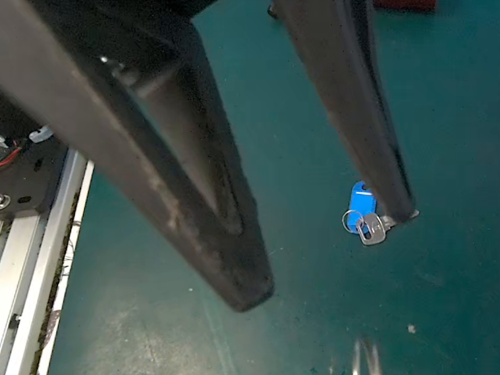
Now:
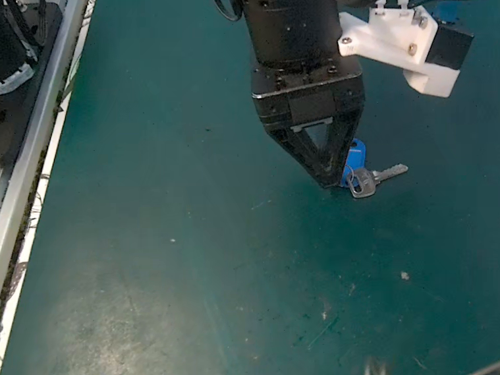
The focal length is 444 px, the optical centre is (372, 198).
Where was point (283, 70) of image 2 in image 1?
moved
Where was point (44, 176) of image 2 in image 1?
[76, 223]
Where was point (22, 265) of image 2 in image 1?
[56, 312]
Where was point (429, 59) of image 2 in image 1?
moved
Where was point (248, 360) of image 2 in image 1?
out of view
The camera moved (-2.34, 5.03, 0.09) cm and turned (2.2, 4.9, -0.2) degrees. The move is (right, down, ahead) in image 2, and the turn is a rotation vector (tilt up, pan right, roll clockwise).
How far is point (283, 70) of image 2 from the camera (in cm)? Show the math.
Same point in image 1: it moved, so can't triangulate
Depth ≈ 26.3 cm
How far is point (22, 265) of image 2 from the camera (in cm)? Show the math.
Same point in image 1: (56, 312)
Lens distortion: small, but non-square pixels can throw off triangulation
Depth ≈ 31.5 cm
